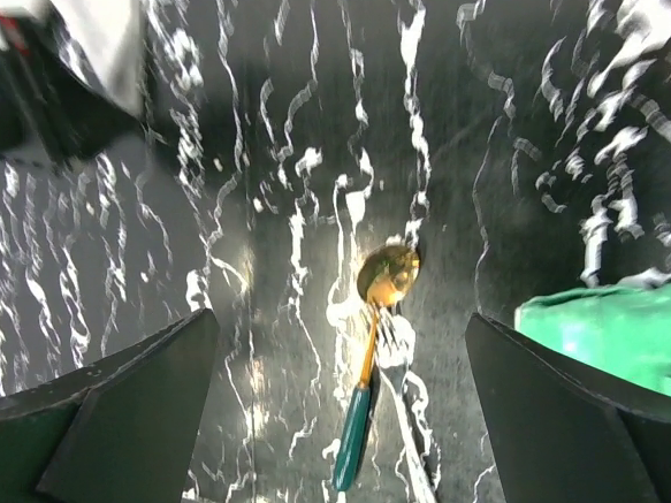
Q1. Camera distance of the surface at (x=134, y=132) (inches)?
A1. 15.3 inches

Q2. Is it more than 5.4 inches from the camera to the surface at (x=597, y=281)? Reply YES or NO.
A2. YES

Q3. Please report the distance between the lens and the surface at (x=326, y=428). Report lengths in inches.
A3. 13.0 inches

